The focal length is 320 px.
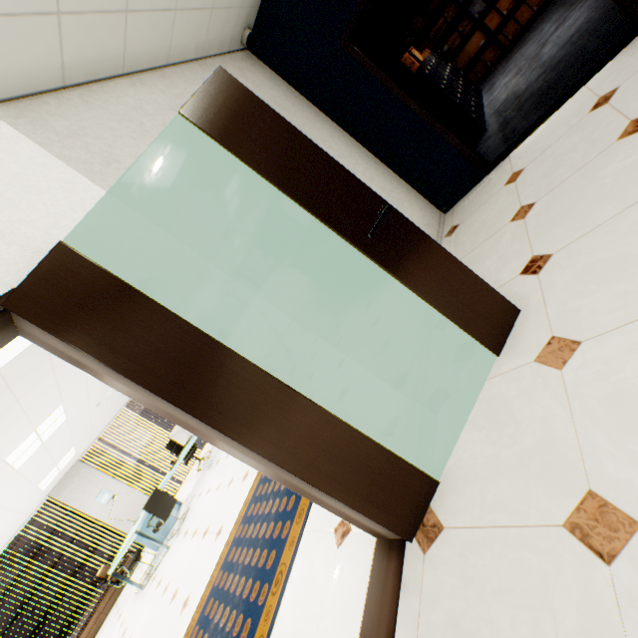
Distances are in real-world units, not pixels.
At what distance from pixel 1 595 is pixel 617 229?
230 ft

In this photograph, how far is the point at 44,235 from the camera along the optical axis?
149 centimetres

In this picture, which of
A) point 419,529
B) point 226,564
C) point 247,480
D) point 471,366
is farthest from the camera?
point 247,480

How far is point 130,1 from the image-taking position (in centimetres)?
200

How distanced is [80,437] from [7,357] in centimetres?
599

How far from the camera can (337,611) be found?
1.73m

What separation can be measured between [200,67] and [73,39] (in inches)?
51.8

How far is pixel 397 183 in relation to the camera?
3852 millimetres

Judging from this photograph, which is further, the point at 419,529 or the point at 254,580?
the point at 254,580

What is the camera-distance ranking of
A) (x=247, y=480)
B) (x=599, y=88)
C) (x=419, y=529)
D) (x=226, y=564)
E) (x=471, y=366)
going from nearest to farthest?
(x=419, y=529), (x=471, y=366), (x=599, y=88), (x=226, y=564), (x=247, y=480)

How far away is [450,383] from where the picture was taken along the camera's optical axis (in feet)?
6.73

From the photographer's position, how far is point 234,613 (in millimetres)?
2629

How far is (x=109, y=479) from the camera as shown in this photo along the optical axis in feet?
30.8

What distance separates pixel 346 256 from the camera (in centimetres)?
260

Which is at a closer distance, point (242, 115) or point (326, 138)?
point (242, 115)

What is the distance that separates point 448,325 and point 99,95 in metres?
2.91

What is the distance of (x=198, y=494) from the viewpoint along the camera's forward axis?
23.0 ft

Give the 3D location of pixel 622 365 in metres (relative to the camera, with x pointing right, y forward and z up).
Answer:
(1.18, 1.24, -0.18)

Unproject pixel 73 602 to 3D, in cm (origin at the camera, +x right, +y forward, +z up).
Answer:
(-3464, 4497, -3998)

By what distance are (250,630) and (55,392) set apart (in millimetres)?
4395

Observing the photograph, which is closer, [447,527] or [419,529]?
[447,527]

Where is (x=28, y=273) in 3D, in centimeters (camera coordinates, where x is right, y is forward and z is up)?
(-125, 137, 20)

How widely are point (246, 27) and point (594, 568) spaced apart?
474 centimetres
